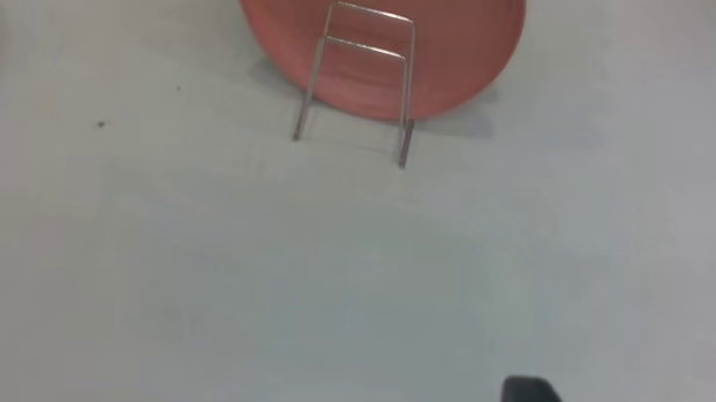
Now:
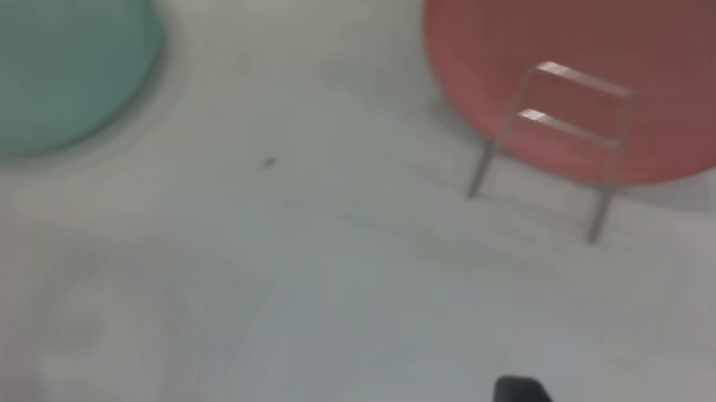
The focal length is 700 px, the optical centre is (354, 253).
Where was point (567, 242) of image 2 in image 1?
[382, 169]
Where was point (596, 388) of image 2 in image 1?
[420, 279]
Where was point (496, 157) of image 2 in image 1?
[313, 105]
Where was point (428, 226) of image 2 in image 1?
[260, 166]
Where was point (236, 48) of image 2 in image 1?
[57, 30]
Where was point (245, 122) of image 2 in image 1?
[72, 92]
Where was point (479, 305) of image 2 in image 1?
[313, 226]
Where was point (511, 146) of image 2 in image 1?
[324, 95]
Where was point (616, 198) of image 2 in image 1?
[417, 132]
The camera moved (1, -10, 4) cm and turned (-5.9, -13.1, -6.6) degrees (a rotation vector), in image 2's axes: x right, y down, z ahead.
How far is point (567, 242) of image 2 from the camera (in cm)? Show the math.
Match in image 1: (382, 169)
Lens distortion: small
Corrected for the turn = (382, 169) rotated by (5.9, 13.1, 6.6) degrees = (563, 103)
Shift in y = 103 - 242 = -139 px
Pixels from centre = 103 - 253 = -150 px
Depth = (focal length * move down - pixels from centre * move ahead) / shift = (700 * (-10) - (-150) * 4) / (-139) = (-7000 - (-600)) / (-139) = -6400 / (-139) = 46.0 cm
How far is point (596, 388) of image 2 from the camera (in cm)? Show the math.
Match in image 1: (420, 279)
Lens distortion: small
Corrected for the turn = (420, 279) rotated by (5.9, 13.1, 6.6) degrees = (589, 224)
Shift in y = 224 - 388 = -164 px
Pixels from centre = 224 - 253 = -29 px
Depth = (focal length * move down - pixels from centre * move ahead) / shift = (700 * (-10) - (-29) * 4) / (-164) = (-7000 - (-116)) / (-164) = -6884 / (-164) = 42.0 cm
